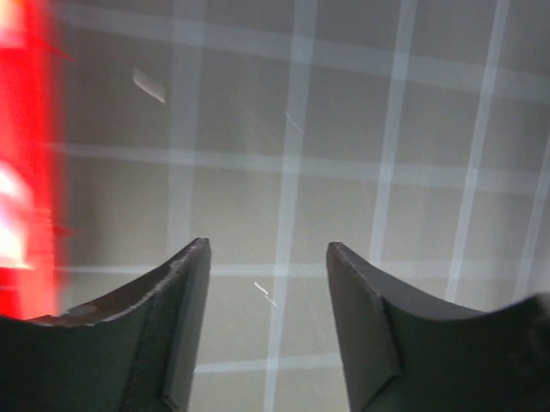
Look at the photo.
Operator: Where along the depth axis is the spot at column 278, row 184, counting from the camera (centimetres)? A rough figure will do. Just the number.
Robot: 34
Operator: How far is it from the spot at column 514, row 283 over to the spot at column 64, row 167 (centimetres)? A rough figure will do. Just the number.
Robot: 52
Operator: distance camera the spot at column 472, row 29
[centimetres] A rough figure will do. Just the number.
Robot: 35
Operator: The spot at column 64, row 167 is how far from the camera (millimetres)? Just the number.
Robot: 292
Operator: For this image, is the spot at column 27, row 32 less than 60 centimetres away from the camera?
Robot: yep
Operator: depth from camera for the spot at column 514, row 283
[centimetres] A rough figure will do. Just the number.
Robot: 42
